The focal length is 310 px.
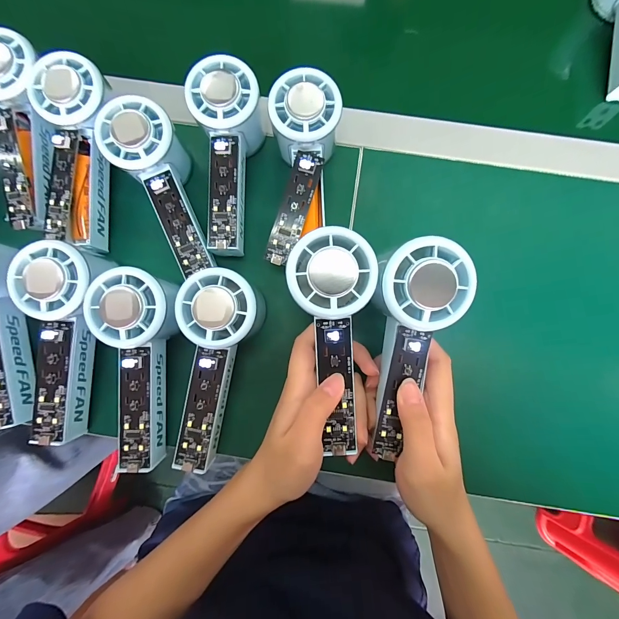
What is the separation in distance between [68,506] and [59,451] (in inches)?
29.22

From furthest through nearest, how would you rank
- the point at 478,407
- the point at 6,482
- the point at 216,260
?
1. the point at 478,407
2. the point at 6,482
3. the point at 216,260

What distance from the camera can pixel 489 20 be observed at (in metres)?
0.536

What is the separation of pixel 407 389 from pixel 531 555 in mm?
1249

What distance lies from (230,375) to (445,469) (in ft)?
0.547

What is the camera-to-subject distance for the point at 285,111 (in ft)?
0.802

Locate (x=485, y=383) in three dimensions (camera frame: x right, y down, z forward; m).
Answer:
(0.343, 0.145, 0.610)

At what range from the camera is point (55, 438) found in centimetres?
23.5

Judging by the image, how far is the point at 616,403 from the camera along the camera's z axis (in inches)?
18.02

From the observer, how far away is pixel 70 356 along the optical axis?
239 mm

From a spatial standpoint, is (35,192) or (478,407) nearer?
(35,192)

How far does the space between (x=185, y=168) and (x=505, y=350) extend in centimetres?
60.2

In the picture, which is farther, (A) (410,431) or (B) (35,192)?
(B) (35,192)

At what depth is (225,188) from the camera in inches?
10.11

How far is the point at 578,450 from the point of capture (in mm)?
502

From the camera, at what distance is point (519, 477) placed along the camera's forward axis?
0.561m

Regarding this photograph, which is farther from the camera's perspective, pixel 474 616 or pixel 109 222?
pixel 109 222

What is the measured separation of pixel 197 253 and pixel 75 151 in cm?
13.1

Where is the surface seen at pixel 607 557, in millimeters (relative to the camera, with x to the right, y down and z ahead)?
(740, 616, 776)

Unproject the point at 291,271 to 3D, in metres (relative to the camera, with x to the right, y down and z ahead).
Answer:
(-0.011, -0.024, 0.195)

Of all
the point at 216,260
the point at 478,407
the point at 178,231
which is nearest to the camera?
the point at 178,231

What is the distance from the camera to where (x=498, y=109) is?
57.1 cm

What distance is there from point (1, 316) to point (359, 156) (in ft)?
1.095
